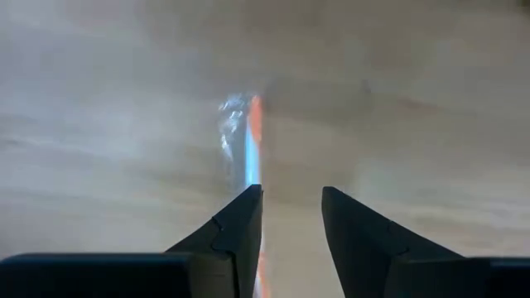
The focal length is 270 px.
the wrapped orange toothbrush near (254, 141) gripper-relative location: Left: 1.7 centimeters; up: 1.0 centimeters; forward: 4.4 centimeters
